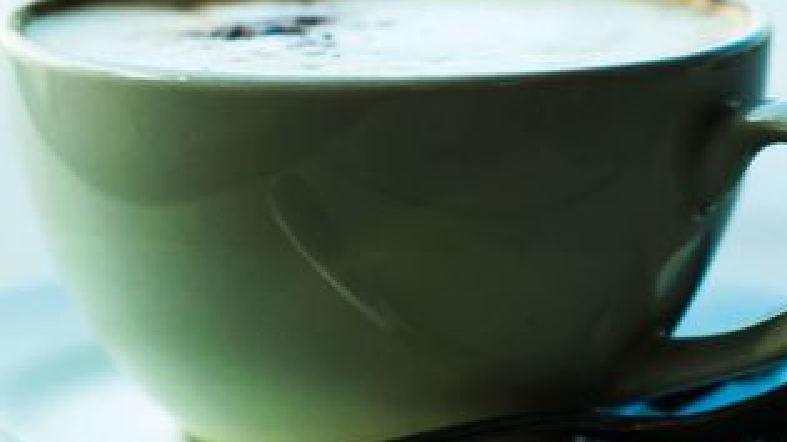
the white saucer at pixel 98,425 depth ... 17.2 inches.
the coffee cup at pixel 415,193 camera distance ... 15.0 inches.
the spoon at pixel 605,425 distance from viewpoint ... 15.8 inches.
